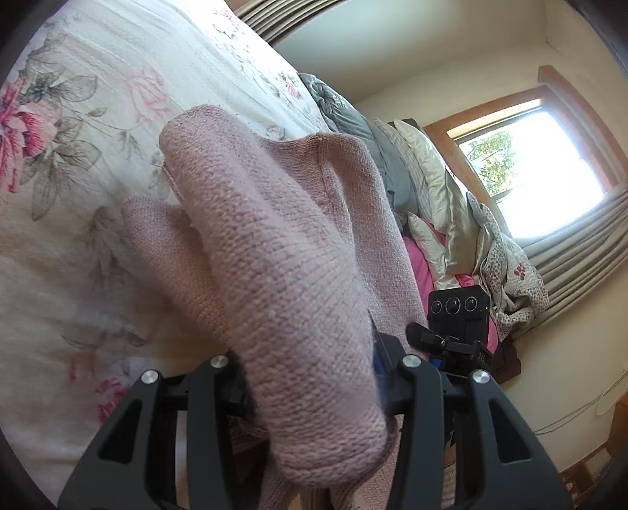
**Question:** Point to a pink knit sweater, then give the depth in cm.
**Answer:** x=283, y=251, 7.5 cm

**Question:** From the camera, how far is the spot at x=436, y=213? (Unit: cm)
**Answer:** 87.4 cm

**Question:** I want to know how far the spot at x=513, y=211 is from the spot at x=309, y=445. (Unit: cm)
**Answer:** 173.8 cm

